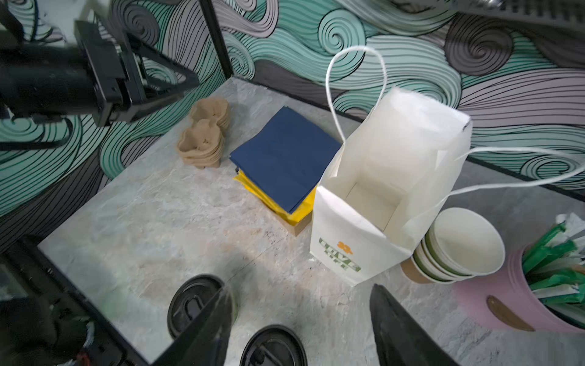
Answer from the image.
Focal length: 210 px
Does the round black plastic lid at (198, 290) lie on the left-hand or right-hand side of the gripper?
My answer: left.
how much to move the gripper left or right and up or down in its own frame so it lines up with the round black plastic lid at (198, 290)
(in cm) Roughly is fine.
Move 15 cm left and 19 cm down.
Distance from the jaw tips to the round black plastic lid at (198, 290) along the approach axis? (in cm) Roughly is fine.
About 15 cm, forward only.
